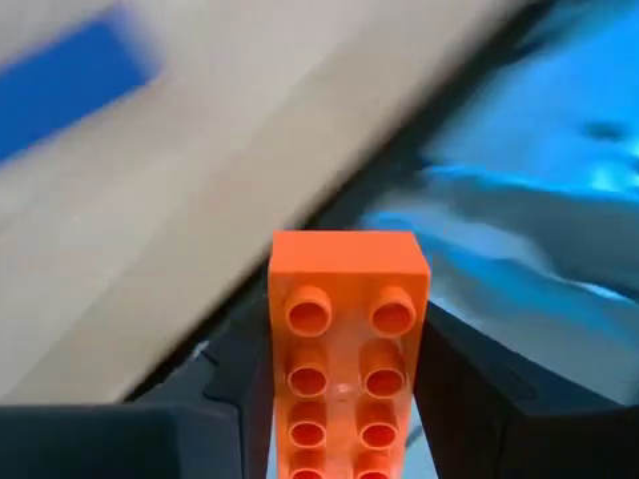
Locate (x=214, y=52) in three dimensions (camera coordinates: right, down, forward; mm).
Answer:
(-49, -88, 200)

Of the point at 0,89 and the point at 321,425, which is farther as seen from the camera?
the point at 0,89

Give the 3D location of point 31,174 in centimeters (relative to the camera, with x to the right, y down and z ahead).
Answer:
(-12.9, -2.9, 18.5)

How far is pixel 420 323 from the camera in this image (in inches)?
3.43

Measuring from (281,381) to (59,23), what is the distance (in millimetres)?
168

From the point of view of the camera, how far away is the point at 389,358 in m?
0.09

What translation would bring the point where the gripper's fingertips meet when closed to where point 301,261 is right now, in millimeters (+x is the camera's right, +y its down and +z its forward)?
(-8, -16, -23)

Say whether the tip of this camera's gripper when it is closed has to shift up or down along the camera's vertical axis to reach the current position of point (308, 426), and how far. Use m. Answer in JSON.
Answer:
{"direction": "down", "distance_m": 0.024}

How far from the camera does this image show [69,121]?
183 mm

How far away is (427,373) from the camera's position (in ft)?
0.27

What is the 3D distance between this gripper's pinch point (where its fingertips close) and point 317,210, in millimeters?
167

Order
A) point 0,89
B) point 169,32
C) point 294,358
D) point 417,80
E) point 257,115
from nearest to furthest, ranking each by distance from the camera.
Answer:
point 294,358
point 0,89
point 169,32
point 257,115
point 417,80

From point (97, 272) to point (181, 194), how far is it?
0.06 m

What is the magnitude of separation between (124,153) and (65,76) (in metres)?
0.04

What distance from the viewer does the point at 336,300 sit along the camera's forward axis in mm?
86

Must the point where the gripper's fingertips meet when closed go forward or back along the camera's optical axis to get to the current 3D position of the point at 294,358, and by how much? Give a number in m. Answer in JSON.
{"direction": "back", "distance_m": 0.021}

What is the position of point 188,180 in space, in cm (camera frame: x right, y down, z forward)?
(-6.9, -3.1, 22.2)

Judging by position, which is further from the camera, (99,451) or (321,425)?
(321,425)

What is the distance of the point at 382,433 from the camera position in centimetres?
10.1

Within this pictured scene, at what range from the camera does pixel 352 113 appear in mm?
252

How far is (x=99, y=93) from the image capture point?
0.603 ft

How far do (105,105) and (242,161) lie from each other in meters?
0.07

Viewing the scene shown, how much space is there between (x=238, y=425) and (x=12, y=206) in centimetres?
18.2

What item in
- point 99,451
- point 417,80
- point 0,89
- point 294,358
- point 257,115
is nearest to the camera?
point 99,451

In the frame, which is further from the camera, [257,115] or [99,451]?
[257,115]

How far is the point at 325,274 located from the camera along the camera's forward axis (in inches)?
3.29

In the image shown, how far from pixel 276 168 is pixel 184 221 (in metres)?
0.06
